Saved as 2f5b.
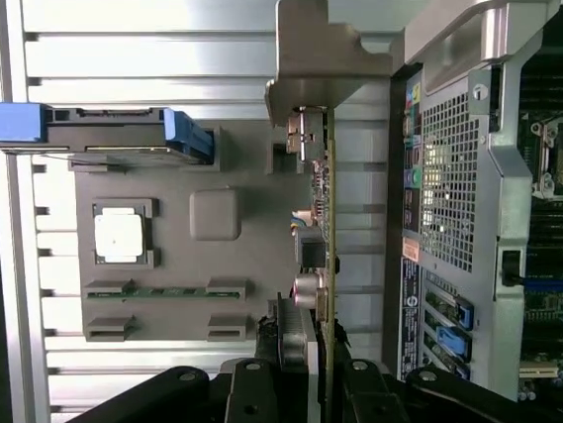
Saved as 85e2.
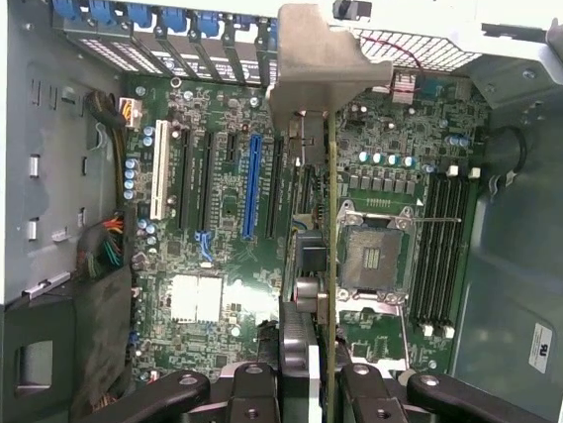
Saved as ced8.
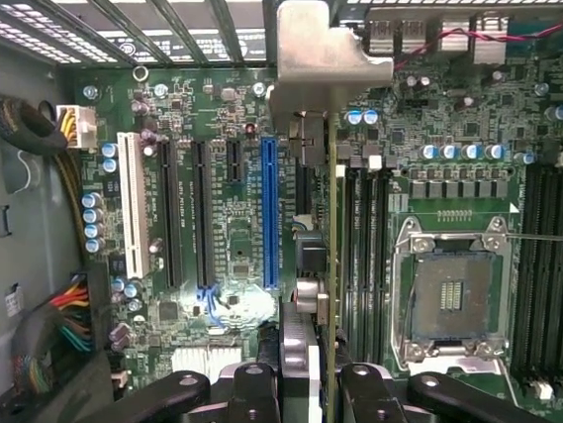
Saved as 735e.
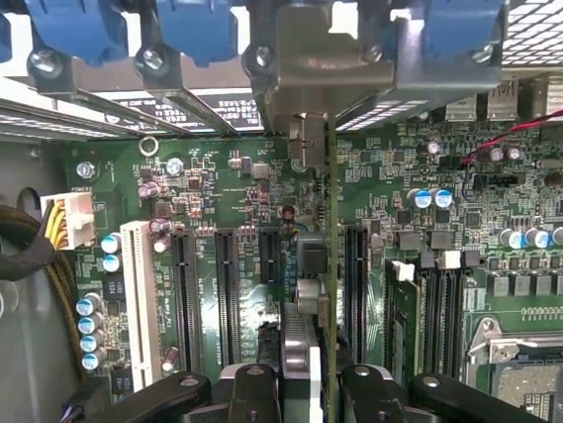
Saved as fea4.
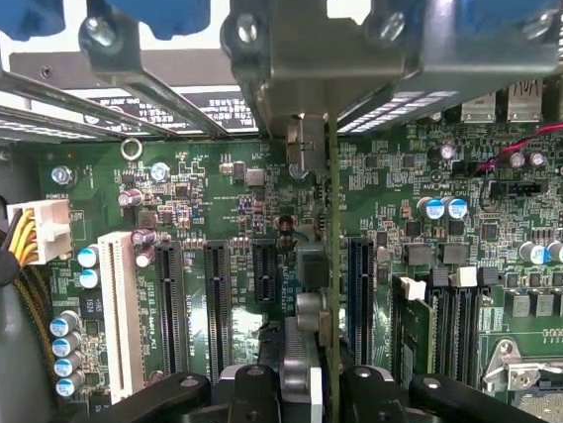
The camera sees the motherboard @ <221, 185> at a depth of 16.5 centimetres.
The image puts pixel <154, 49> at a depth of 16.4 centimetres.
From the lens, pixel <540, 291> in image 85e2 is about 25.9 centimetres away.
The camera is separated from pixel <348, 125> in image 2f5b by 36.6 centimetres.
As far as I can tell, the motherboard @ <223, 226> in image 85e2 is 35.5 centimetres from the camera.
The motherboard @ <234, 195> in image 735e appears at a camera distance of 18.4 centimetres.
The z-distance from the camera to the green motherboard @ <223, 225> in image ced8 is 24.2 centimetres.
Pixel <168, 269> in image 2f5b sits 36.6 centimetres from the camera.
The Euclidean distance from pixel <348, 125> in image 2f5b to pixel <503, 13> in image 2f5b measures 17.4 centimetres.
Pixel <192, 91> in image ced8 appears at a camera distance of 23.2 centimetres.
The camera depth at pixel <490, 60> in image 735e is 7.3 centimetres.
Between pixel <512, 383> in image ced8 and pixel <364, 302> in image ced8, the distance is 11.7 centimetres.
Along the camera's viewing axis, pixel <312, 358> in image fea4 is 11.5 centimetres out.
